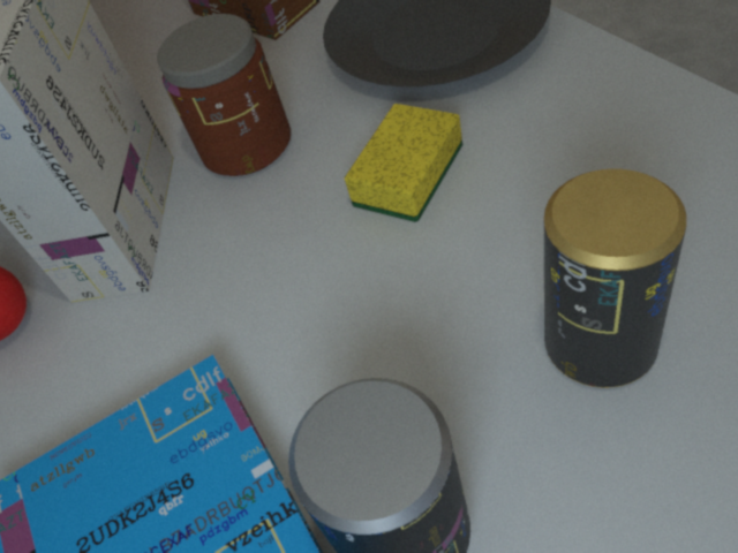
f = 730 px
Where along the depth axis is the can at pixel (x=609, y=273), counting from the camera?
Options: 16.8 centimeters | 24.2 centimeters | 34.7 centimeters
34.7 centimeters

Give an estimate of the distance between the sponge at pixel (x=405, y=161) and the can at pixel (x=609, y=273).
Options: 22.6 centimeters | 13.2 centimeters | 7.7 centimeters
22.6 centimeters

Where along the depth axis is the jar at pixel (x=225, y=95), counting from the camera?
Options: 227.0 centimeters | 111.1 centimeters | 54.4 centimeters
54.4 centimeters

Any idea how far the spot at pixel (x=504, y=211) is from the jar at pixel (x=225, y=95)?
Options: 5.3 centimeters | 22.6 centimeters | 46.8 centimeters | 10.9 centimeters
22.6 centimeters

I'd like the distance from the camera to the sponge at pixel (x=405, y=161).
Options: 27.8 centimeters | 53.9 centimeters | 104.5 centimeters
53.9 centimeters

